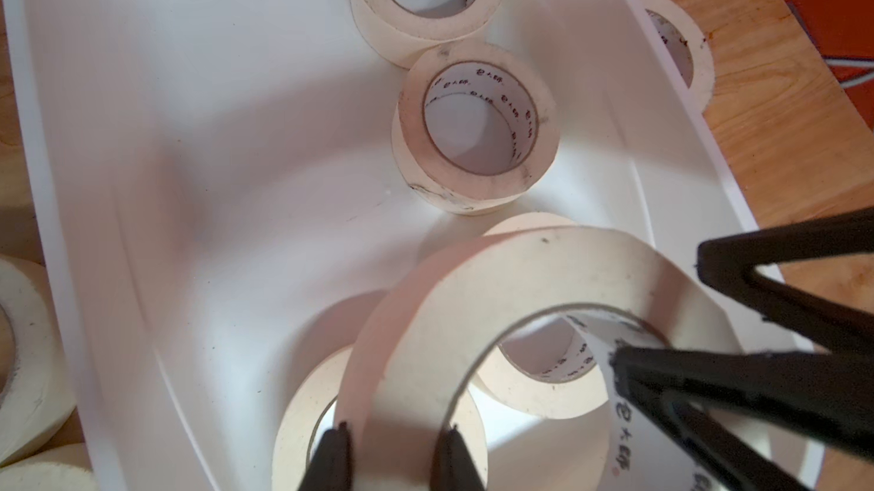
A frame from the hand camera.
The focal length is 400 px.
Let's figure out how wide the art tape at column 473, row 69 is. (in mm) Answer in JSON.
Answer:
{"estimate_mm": 110}
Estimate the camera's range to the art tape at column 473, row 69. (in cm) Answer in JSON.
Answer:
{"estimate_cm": 28.2}
